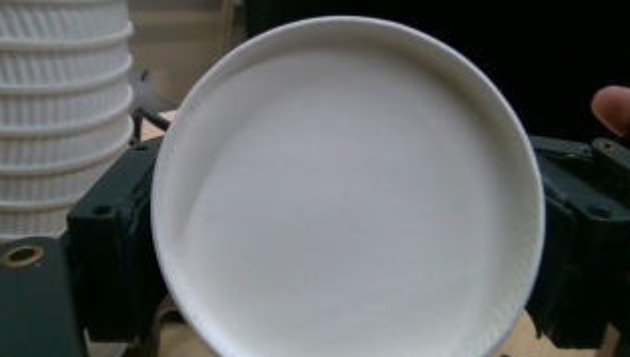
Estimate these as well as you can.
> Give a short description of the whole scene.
A round white cup-like object sits between the dark jaws of a gripper and fills most of the view. A stack of ribbed white cups stands on the left, and a fingertip shows at the right edge. The background is mostly dark, with a bit of wood-coloured surface visible below.
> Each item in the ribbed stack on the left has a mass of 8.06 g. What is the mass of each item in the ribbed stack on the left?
8.06 g
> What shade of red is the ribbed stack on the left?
The ribbed stack isn't red; it is white.
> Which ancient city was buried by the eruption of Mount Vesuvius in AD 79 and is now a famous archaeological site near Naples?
Pompeii
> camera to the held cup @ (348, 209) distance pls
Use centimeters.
about 8.3 cm
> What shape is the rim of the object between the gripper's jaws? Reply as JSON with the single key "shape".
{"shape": "circle"}
